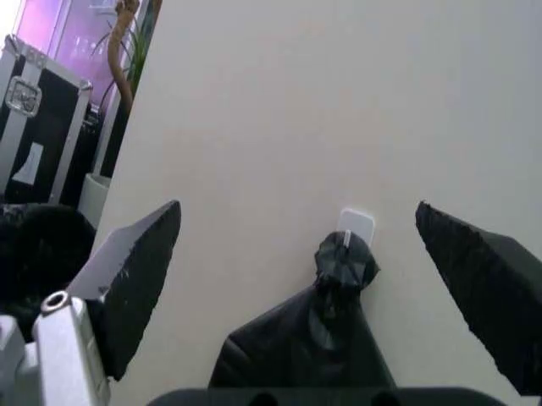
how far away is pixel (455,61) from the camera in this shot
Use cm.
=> Approx. 36.8 cm.
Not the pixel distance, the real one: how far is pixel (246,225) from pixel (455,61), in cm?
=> Approx. 35.7 cm.
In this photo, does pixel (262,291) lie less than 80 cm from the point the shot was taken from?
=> Yes.
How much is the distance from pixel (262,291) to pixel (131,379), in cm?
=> Approx. 31.9 cm.
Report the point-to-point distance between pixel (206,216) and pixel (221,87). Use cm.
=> Approx. 20.3 cm.
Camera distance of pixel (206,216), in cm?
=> Approx. 52.6 cm.
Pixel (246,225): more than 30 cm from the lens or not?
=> Yes.
